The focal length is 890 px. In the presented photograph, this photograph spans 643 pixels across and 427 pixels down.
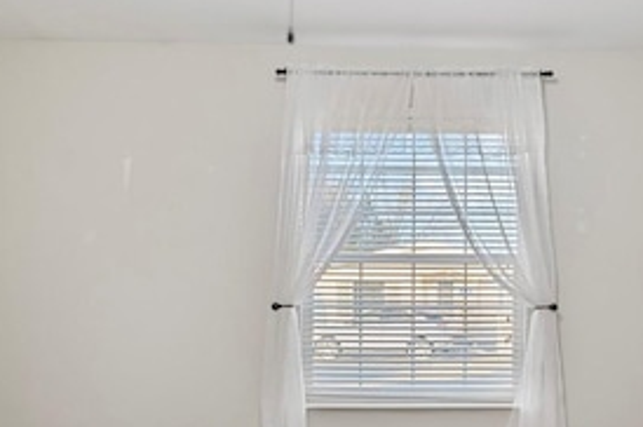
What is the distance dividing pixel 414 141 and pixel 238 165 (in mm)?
890

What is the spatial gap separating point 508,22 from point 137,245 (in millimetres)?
2113

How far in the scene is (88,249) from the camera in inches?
181

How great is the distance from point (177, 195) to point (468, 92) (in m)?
1.55

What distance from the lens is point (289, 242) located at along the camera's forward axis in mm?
4384

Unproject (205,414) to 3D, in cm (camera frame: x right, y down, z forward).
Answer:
(-57, 100, 446)

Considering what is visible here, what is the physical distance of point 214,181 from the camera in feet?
15.0

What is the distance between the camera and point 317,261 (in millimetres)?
4395

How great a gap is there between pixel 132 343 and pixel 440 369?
60.6 inches

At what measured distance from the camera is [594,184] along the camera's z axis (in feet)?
14.4

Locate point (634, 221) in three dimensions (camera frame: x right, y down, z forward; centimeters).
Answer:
(158, 4, 433)

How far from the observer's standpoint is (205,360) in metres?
4.49

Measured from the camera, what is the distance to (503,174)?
14.5 ft

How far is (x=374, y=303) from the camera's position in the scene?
4492mm

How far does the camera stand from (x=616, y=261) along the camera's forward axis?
432 centimetres

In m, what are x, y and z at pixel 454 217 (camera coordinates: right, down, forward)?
(0.67, 0.02, 4.45)

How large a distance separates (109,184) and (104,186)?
0.08 feet

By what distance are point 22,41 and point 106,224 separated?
1.00 meters
